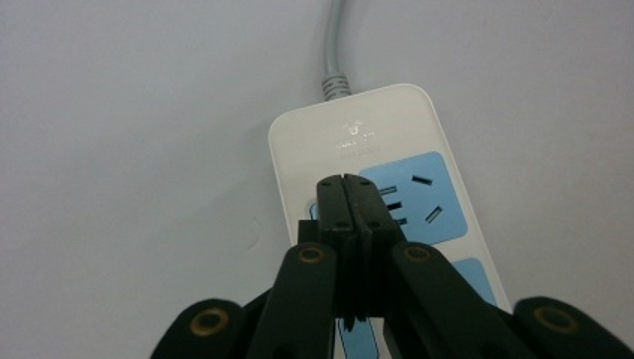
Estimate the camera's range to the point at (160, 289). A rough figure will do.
15 centimetres

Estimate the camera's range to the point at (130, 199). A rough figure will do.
16 centimetres

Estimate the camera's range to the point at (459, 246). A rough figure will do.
12 centimetres

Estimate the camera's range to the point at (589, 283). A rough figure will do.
14 centimetres

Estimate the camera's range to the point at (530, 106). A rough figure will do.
16 centimetres

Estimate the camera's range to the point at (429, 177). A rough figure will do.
13 centimetres

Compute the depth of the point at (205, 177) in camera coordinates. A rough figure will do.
16 centimetres

